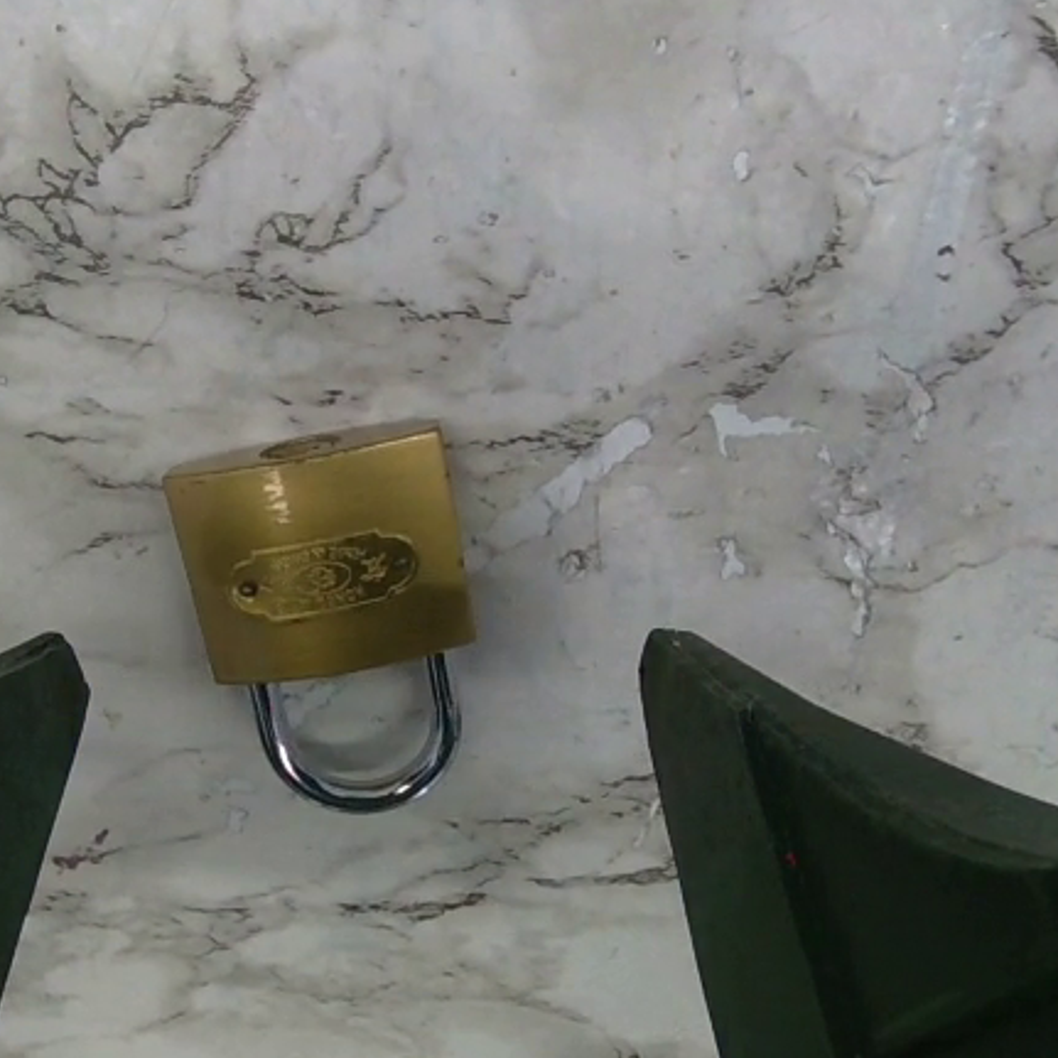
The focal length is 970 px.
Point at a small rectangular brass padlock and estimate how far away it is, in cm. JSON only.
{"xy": [317, 543], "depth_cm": 16.3}
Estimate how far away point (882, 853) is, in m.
0.08
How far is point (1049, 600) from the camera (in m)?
0.19
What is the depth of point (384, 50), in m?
0.15
